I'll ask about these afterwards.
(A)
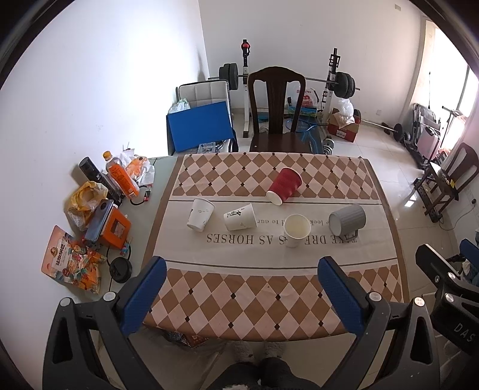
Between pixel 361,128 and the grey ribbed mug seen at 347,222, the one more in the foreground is the grey ribbed mug seen at 347,222.
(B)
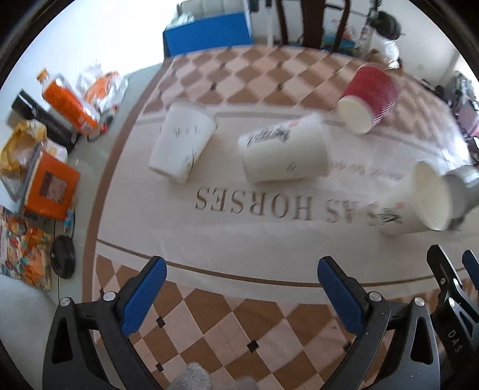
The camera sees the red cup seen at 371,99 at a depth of 174 mm.
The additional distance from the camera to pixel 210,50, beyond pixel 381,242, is 168 mm.
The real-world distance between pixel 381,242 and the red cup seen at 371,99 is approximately 192 mm.
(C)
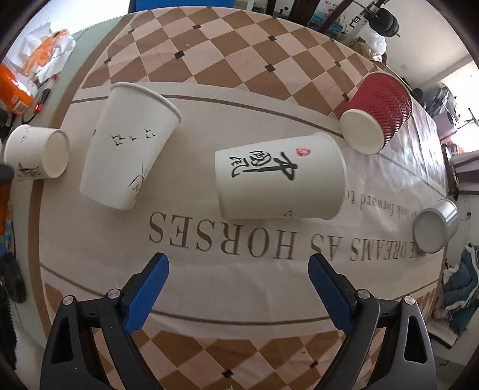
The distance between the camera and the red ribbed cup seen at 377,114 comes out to 140 mm.
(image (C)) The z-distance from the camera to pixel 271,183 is 117 mm.
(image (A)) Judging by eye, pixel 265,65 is 1778 mm from the camera.
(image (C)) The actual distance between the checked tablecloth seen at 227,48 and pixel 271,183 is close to 215 mm.
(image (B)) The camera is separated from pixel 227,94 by 283 mm.
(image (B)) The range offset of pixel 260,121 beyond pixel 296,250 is 57 mm.
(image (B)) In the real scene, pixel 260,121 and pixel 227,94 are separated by 93 mm, point to point.
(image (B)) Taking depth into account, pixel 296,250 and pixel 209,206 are 117 mm apart.
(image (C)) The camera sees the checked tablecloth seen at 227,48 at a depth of 187 mm.
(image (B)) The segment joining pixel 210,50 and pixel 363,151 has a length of 432 mm.
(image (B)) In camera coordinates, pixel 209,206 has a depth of 227 mm.
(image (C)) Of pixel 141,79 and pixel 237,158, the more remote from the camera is pixel 141,79.
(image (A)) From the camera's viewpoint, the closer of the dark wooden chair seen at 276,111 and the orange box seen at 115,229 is the orange box.
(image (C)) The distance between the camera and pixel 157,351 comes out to 145 mm.
